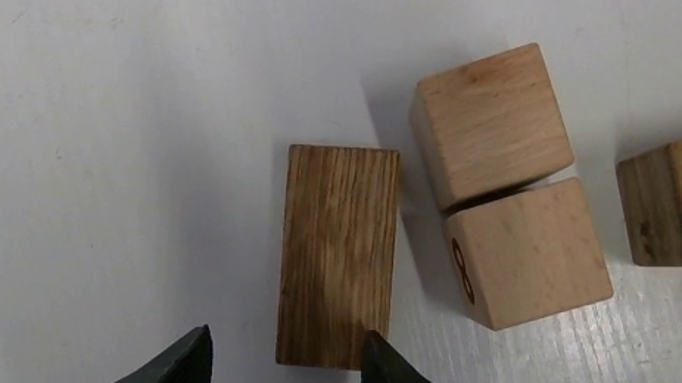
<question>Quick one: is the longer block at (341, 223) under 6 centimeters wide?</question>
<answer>Yes</answer>
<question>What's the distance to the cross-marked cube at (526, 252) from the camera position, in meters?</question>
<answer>Its depth is about 0.133 meters.</answer>
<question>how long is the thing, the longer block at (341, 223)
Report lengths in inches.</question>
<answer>2.3 inches, roughly.</answer>
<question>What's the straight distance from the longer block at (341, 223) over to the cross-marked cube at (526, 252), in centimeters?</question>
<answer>About 4.6 centimeters, straight-line.</answer>
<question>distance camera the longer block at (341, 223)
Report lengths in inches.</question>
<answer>The longer block at (341, 223) sits about 5.9 inches away.</answer>
